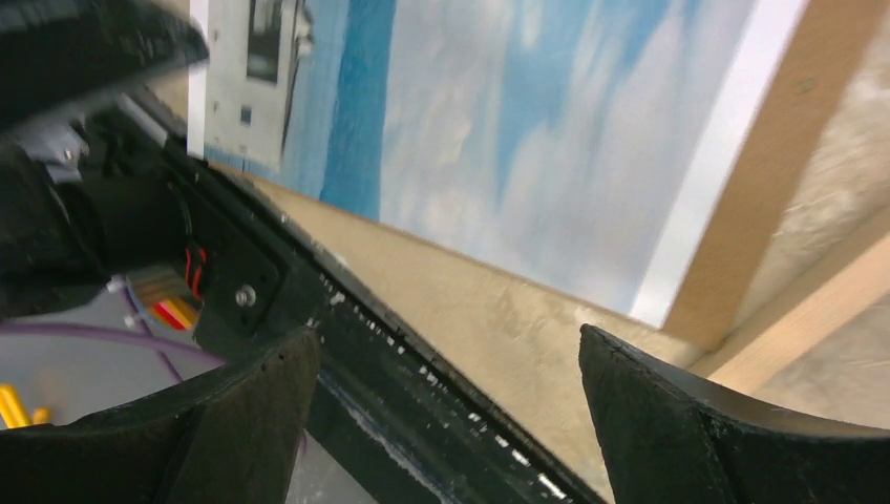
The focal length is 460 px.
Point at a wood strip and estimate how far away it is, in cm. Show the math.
Location: (839, 23)
Opposite edges: (742, 149), (800, 177)
Size in pixels = √((800 - 742)² + (177 - 149)²) = 64 px
Actual size ≈ 2.3 cm
Distance = focal length · actual size / size in pixels = 460 · 2.3 / 64 = 16.5 cm
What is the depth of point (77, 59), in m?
0.122
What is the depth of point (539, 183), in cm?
21.0
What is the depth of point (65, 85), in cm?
12.0
